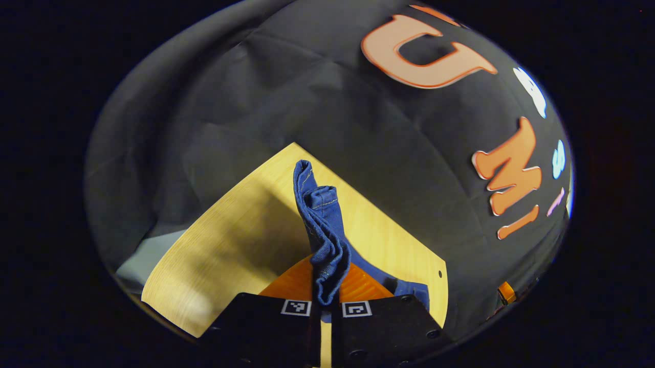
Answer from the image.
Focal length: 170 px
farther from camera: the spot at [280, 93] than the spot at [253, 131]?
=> no
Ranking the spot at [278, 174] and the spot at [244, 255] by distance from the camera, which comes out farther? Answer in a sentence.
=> Of the spot at [278, 174] and the spot at [244, 255], the one farther from the camera is the spot at [278, 174].
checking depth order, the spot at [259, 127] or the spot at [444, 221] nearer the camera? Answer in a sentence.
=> Of the two, the spot at [259, 127] and the spot at [444, 221], the one nearest the camera is the spot at [259, 127].
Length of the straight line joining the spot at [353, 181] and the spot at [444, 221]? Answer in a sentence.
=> The segment joining the spot at [353, 181] and the spot at [444, 221] has a length of 44.1 centimetres.
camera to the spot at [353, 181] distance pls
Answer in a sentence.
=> The camera depth at the spot at [353, 181] is 54.1 centimetres.
